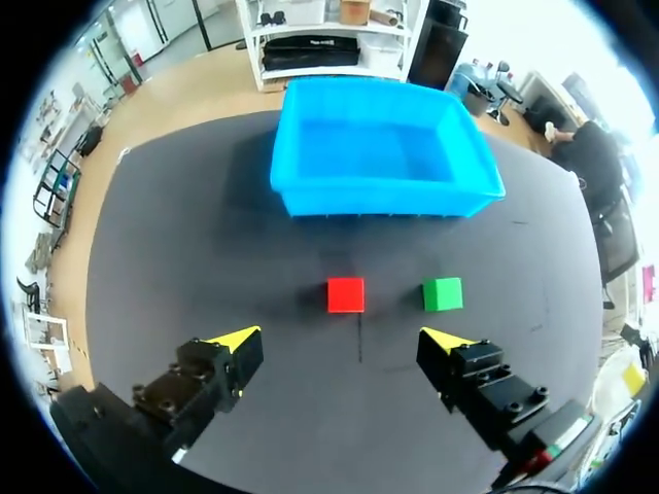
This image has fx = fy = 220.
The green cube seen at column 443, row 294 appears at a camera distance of 181 millimeters.
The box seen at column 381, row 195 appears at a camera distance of 185 millimeters.
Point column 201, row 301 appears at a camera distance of 198 millimeters.
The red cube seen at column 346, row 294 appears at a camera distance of 181 millimeters.
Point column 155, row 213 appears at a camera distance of 224 millimeters.
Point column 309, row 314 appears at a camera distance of 201 millimeters.
